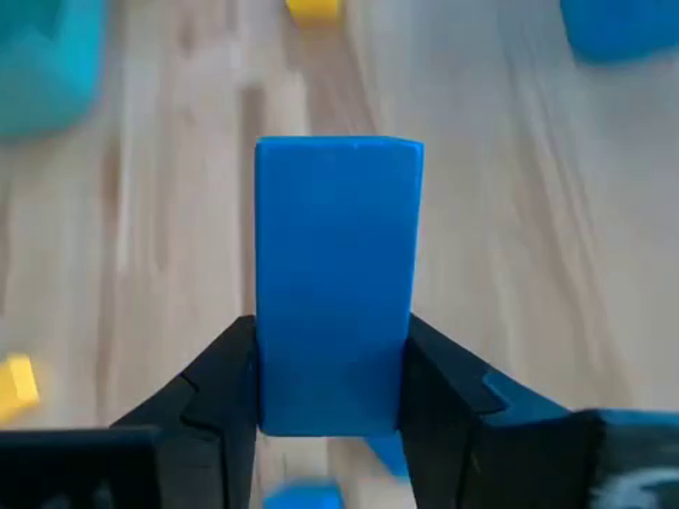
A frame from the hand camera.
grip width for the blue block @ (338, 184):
0.028 m.
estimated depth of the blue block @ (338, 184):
0.081 m.
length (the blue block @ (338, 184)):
0.059 m.
